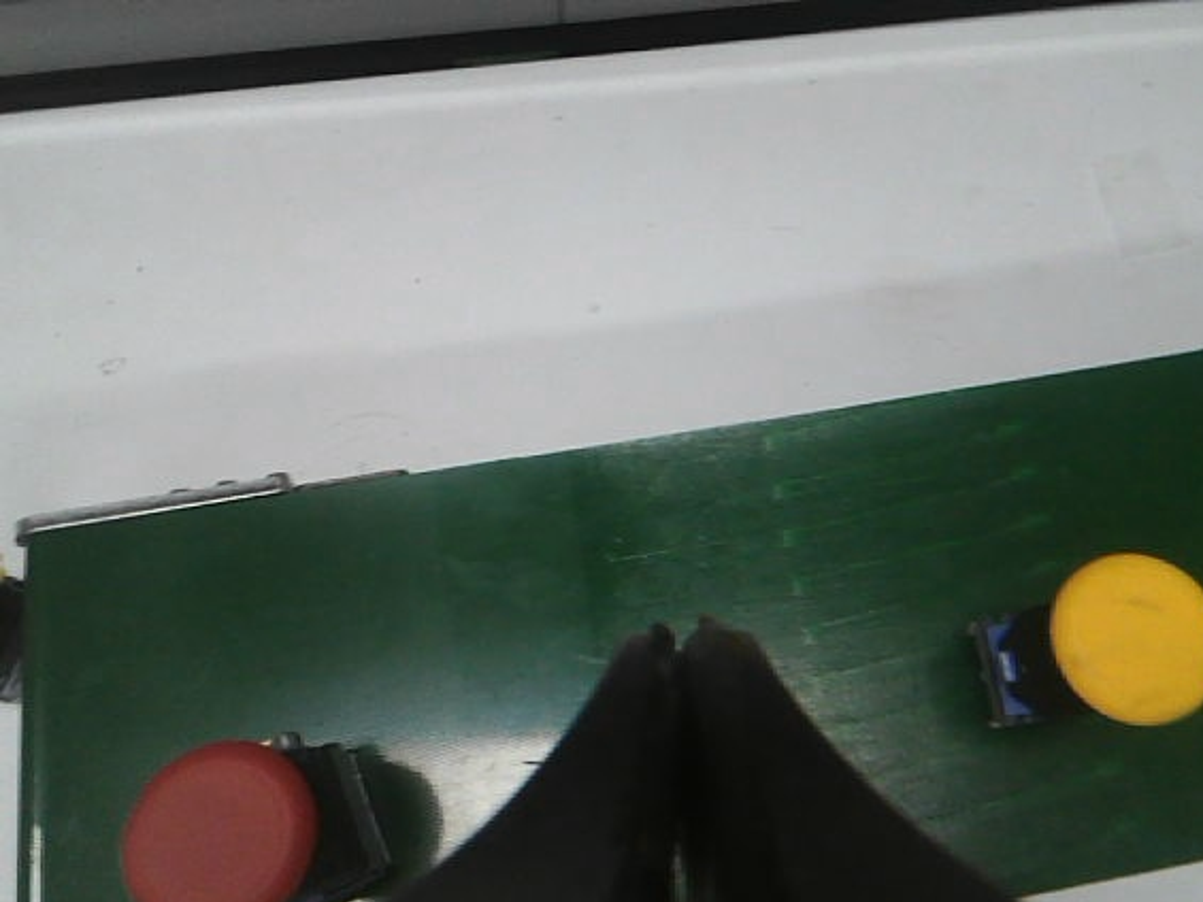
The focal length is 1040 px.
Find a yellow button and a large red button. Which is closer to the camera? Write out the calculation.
Yellow button: at (1138, 632), depth ≈ 24.2 cm
Large red button: at (220, 839), depth ≈ 21.4 cm
Depths: 21.4 < 24.2
Closer to the camera: large red button
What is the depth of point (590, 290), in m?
0.40
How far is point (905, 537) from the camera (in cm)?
30.7
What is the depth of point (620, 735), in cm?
9.3
